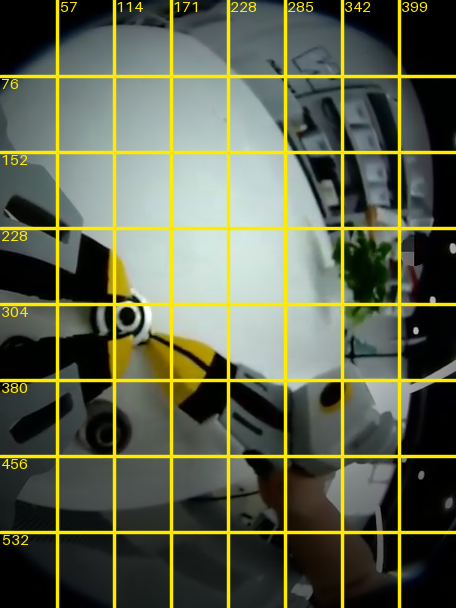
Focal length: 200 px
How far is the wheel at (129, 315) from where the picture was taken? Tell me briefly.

From the viewpoint of this photo, the wheel at (129, 315) is 12.7cm away.

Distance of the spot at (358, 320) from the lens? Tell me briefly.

Relative to the camera, the spot at (358, 320) sits at a depth of 63.6cm.

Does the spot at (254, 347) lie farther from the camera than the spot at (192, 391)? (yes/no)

yes

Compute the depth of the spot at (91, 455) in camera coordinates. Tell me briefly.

In this image, the depth of the spot at (91, 455) is roughly 10.0cm.

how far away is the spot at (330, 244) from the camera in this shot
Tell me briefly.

The range from the camera to the spot at (330, 244) is 112.0cm.

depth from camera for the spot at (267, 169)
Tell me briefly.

The distance between the lens and the spot at (267, 169) is 39.4cm.

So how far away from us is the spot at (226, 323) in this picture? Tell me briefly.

The spot at (226, 323) lies at roughly 23.6cm from the camera.

